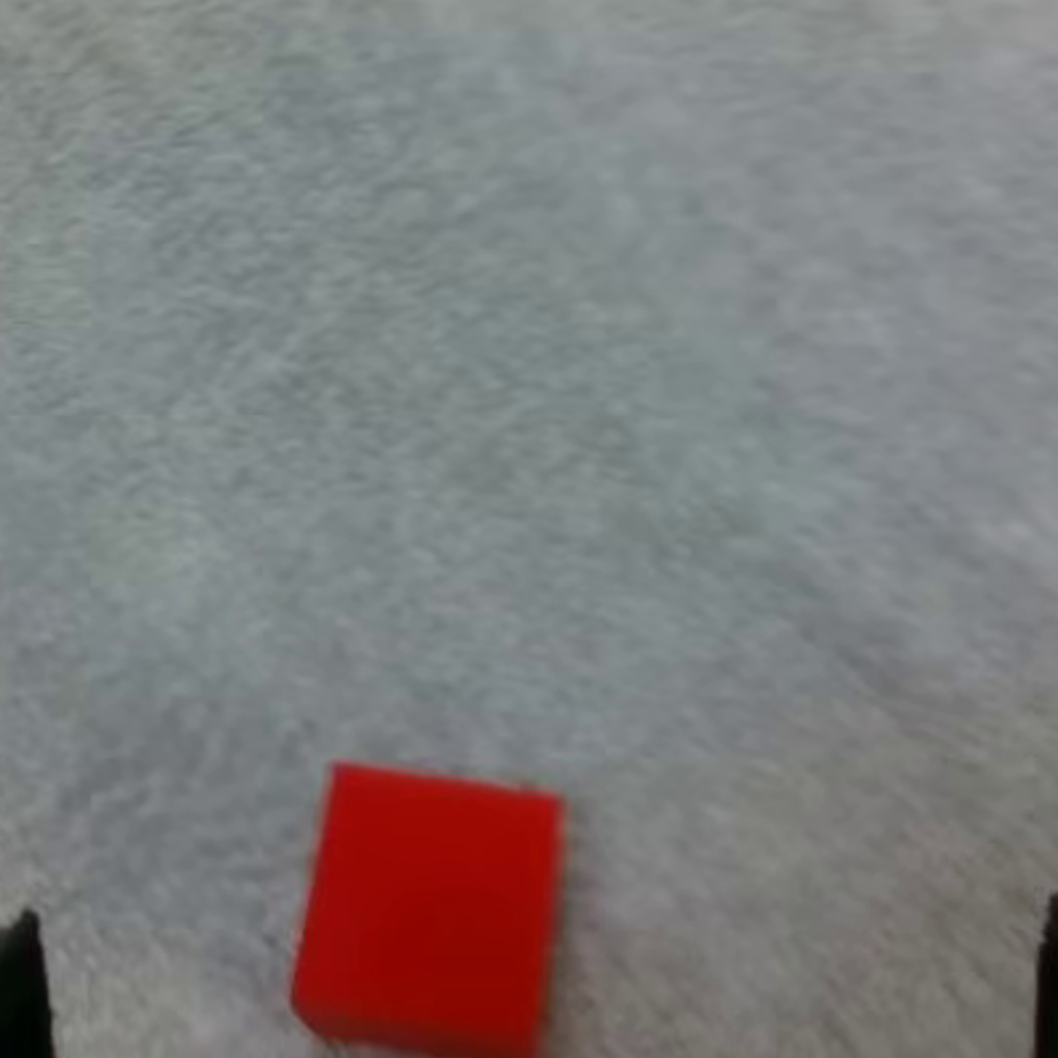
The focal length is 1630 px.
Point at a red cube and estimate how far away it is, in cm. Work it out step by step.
Location: (424, 957)
Opposite edges: (312, 895), (553, 935)
Apparent size = sqrt((553 - 312)**2 + (935 - 895)**2) = 244 px
Physical size ~ 3.9 cm
Depth = focal length * physical size / apparent size = 1630 * 3.9 / 244 = 26.1 cm
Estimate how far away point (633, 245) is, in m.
0.354
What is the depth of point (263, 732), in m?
0.313
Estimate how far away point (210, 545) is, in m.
0.330
